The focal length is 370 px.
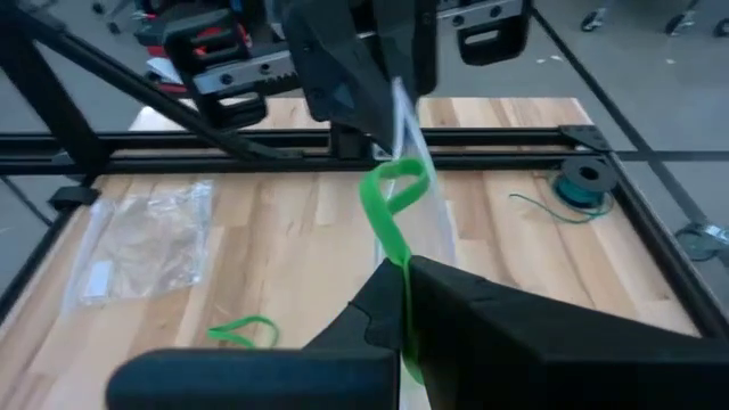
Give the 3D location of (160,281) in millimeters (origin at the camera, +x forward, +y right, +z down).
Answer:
(409, -230, 83)

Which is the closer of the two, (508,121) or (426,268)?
(426,268)

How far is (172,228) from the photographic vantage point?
18.02 inches

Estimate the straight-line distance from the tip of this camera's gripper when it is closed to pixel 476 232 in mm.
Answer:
373

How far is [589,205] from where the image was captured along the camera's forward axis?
1.587ft

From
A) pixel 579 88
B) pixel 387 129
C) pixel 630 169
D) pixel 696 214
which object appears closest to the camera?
pixel 387 129

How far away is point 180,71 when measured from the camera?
0.583 feet

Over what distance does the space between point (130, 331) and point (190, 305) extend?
6.1 centimetres

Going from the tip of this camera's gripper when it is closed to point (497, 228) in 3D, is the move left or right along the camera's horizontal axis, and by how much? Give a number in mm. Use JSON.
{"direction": "right", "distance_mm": 154}

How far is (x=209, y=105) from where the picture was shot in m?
0.193

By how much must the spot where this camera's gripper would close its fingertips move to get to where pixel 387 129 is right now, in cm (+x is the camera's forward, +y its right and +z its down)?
(2.8, -0.3, -4.7)

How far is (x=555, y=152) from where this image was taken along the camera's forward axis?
1.756ft

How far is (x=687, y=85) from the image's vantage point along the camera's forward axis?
2.020 m

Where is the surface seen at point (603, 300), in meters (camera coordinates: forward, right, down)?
(0.400, 0.259, 0.102)

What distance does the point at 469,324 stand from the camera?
6.4 centimetres

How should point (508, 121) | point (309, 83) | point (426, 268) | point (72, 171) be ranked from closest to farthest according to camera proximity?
point (426, 268)
point (309, 83)
point (72, 171)
point (508, 121)

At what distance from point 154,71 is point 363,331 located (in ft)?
7.176

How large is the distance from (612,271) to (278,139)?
46.8 centimetres

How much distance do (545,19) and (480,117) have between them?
2.484m

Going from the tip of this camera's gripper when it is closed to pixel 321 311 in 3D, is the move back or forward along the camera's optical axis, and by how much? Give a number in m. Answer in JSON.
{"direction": "forward", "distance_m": 0.281}

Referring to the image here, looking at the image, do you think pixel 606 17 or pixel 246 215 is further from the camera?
pixel 606 17

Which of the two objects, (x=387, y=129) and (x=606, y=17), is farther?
(x=606, y=17)

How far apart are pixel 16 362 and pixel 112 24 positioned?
2834mm

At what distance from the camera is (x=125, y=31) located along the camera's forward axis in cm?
237.1

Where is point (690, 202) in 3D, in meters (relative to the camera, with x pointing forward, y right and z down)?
(1.435, 1.274, -0.020)

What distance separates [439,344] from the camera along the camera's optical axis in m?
0.061

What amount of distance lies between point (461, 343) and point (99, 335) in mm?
436
